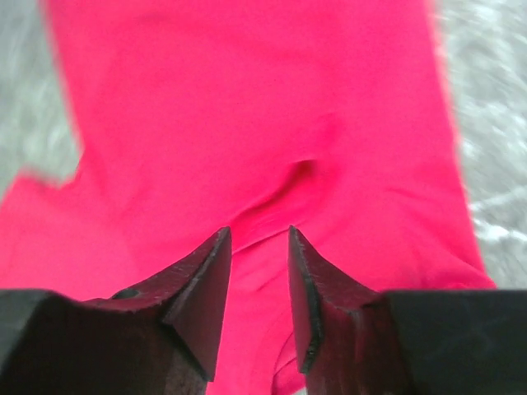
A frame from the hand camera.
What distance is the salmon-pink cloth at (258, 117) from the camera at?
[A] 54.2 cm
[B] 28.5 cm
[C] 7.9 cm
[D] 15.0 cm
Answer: [B] 28.5 cm
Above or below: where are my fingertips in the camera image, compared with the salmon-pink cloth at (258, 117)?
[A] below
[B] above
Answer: [A] below
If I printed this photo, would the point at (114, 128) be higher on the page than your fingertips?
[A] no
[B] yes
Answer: [B] yes
